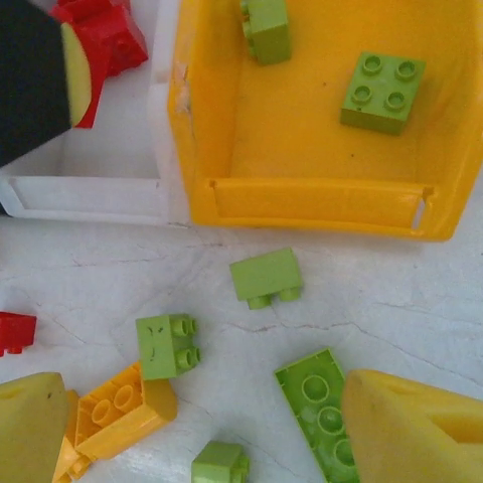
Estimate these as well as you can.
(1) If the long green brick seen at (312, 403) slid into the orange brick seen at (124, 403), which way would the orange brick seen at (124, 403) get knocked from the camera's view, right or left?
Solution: Left
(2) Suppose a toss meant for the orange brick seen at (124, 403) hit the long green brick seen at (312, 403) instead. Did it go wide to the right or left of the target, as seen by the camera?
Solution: Right
